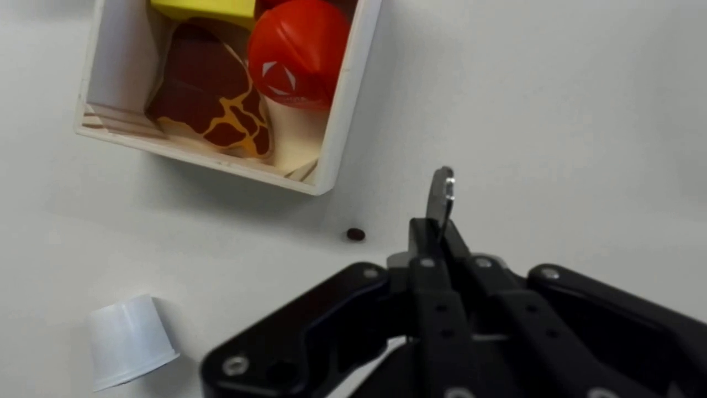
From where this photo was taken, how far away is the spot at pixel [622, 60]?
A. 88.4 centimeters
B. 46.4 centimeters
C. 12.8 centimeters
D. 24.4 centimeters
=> D. 24.4 centimeters
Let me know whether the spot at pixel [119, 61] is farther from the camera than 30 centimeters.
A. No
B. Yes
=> A. No
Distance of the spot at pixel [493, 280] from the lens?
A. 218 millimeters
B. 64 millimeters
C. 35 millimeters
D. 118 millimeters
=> D. 118 millimeters
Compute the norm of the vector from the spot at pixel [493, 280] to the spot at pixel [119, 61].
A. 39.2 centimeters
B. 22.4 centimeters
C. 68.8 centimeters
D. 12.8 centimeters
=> B. 22.4 centimeters
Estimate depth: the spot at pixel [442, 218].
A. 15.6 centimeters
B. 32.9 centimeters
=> A. 15.6 centimeters
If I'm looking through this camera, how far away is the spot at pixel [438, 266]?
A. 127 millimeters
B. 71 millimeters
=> A. 127 millimeters
